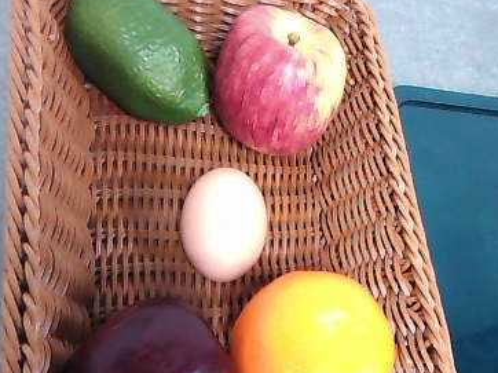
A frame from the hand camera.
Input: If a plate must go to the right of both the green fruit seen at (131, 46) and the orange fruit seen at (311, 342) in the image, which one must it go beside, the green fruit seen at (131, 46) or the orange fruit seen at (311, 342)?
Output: the orange fruit
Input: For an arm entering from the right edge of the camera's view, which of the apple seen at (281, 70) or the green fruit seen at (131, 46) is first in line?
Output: the apple
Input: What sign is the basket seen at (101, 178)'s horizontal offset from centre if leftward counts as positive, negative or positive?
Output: positive
